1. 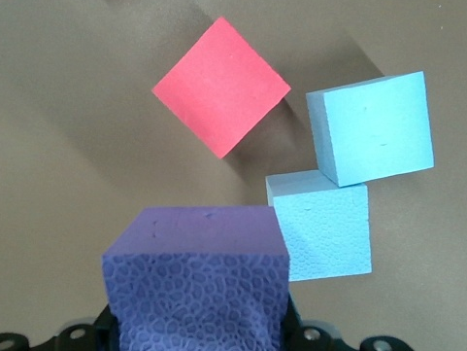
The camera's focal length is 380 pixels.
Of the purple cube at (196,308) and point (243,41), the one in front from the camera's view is the purple cube at (196,308).
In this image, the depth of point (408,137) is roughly 231 mm.
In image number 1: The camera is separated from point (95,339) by 112 mm.
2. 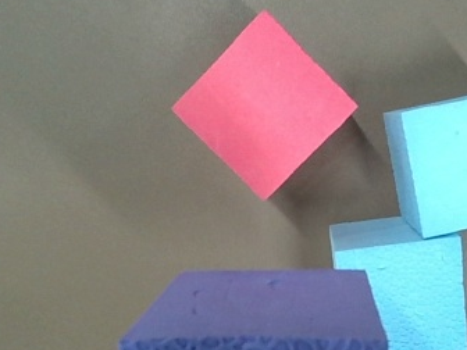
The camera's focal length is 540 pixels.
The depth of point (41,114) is 324 mm.
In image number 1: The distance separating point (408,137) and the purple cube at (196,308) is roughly 173 mm.
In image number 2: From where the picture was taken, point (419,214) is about 242 mm away.
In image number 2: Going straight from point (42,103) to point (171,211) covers 95 mm.
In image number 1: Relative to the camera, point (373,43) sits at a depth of 277 mm.
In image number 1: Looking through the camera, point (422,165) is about 235 mm away.
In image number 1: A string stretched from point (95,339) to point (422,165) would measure 209 mm.
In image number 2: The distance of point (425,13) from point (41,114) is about 222 mm.
